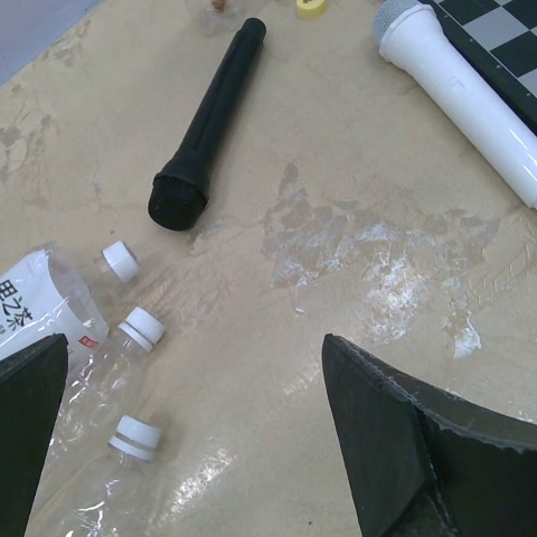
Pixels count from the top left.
How far must you still advance to be level with the white microphone at (x=410, y=38)? Tell me briefly.
Looks like 29.9 cm.
how far is the hand from the bottle at (x=100, y=503) at the finger tips
Tell me briefly.
Around 19.5 cm to the bottle at (x=100, y=503).
Would the hand remain short of the white cap at (x=137, y=439) following a 6 cm forward move along its axis?
No.
